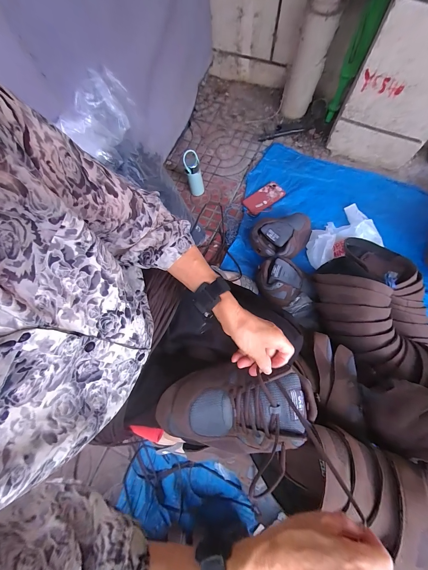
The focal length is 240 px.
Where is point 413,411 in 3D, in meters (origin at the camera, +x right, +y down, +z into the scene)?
(0.336, 0.213, 0.398)

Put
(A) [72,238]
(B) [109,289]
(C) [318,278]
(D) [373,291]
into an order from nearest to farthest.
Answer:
1. (A) [72,238]
2. (B) [109,289]
3. (D) [373,291]
4. (C) [318,278]

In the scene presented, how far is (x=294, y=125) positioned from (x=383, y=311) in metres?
0.873

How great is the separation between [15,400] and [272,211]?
2.896ft

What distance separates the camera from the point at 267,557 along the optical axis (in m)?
0.225

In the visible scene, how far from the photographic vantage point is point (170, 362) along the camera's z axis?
419 millimetres

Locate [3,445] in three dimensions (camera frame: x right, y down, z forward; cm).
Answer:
(-17.3, 13.2, 19.4)

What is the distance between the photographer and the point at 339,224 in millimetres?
895

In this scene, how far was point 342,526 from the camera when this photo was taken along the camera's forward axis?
0.247 meters

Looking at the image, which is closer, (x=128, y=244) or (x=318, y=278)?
(x=128, y=244)

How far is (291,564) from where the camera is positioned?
220 mm

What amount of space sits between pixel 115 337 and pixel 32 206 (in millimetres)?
174

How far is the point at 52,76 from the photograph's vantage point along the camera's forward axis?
0.483 meters

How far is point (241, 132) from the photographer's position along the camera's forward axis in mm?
1082

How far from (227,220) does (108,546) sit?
0.843m

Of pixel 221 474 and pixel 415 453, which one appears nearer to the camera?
pixel 415 453

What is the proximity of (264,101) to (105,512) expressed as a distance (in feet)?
4.965

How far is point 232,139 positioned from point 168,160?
305 millimetres

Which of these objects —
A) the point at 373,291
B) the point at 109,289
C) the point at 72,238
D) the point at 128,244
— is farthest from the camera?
the point at 373,291

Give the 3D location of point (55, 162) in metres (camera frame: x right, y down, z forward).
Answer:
(-0.136, -0.106, 0.203)

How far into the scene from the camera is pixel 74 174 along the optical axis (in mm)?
219

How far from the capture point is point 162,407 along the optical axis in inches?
14.45

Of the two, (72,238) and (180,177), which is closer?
(72,238)
